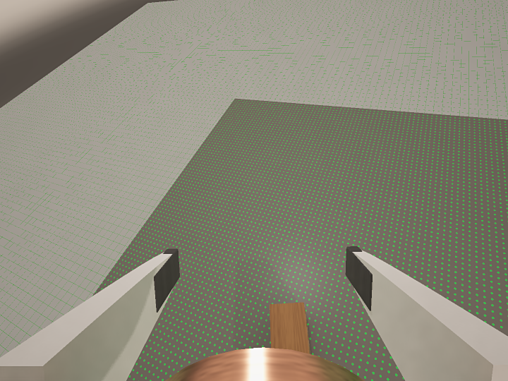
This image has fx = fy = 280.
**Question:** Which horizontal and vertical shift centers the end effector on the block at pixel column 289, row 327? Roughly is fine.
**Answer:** right 2 inches / down 7 inches

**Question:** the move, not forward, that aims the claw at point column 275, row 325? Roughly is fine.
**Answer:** right 1 inch / down 7 inches

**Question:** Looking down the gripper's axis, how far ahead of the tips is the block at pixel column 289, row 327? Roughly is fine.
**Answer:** approximately 8 inches

